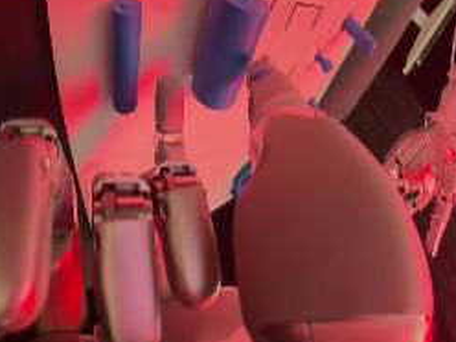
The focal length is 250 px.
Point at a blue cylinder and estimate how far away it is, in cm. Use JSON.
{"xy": [234, 21], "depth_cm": 11.9}
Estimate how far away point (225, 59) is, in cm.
13.4
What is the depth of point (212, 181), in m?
0.316
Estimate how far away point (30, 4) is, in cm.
7.4
